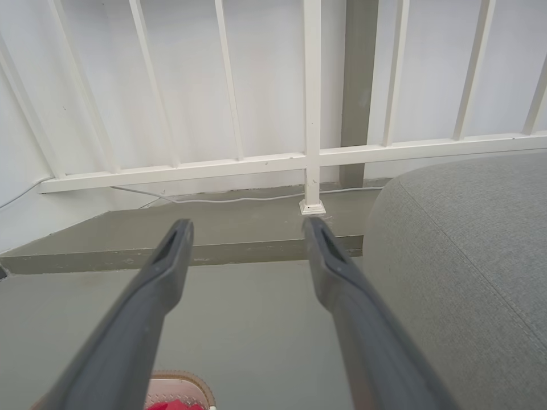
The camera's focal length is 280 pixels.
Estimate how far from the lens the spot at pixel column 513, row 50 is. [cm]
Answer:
74.7cm
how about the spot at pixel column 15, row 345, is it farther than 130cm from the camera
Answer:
no
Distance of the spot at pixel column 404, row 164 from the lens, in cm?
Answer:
102.7cm
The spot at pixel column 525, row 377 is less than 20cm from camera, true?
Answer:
no
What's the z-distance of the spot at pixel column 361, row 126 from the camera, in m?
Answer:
0.952m
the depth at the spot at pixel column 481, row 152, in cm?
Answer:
80.3cm
